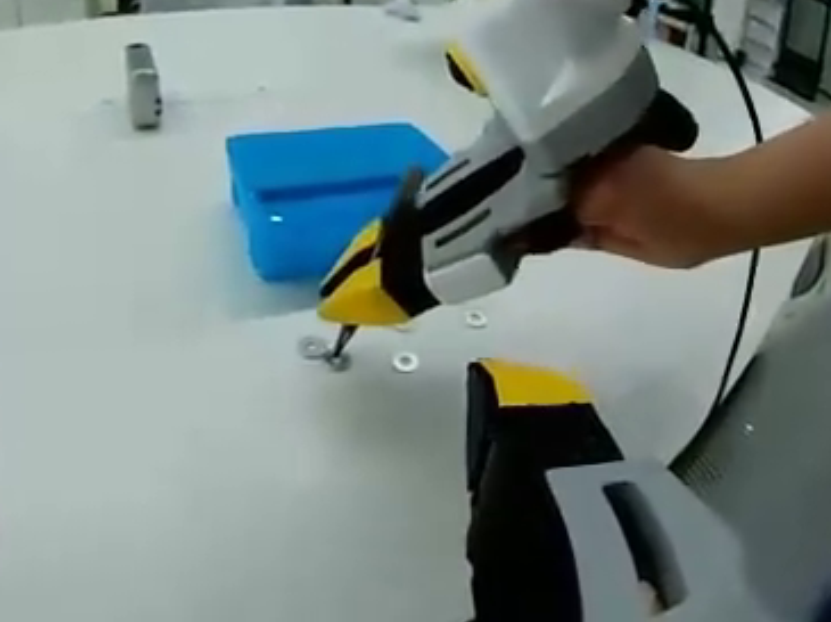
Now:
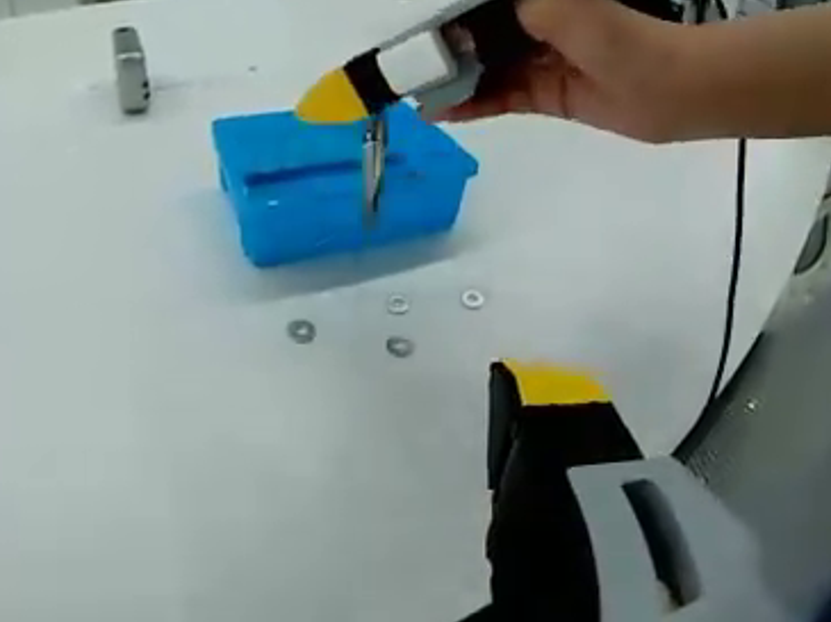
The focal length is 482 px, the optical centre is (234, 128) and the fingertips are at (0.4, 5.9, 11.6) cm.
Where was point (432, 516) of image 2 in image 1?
[431, 527]
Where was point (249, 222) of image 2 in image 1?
[258, 237]
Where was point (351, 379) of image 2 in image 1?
[357, 393]
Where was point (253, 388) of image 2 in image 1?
[261, 399]
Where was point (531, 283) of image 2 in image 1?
[532, 304]
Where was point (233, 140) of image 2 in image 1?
[246, 157]
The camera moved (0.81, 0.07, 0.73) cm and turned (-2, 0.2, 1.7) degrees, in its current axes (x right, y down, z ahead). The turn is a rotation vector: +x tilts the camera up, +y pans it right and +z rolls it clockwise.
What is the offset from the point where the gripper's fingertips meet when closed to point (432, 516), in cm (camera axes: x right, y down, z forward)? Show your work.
Match in image 1: (431, 527)
Lens distortion: too large to triangulate
Estimated depth ≈ 14.5 cm
Right of the camera ≈ 8.6 cm
Down from the camera ≈ 16.8 cm
From the fingertips = (right, down, depth) − fingertips = (8.6, 16.8, 14.5) − (0.4, 5.9, 11.6) = (8.2, 10.9, 2.9) cm
Between the fingers? no
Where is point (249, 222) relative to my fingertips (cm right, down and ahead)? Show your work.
Match in image 1: (258, 237)
Lens distortion: too large to triangulate
Estimated depth ≈ 28.5 cm
Right of the camera = (x − centre x) × depth ÷ focal length = (249 − 234) × 28.5 ÷ 482 = 0.9 cm
Down from the camera = (y − centre y) × depth ÷ focal length = (222 − 128) × 28.5 ÷ 482 = 5.6 cm
From the fingertips = (right, down, depth) − fingertips = (0.9, 5.6, 28.5) − (0.4, 5.9, 11.6) = (0.5, -0.3, 16.9) cm
Between the fingers? no
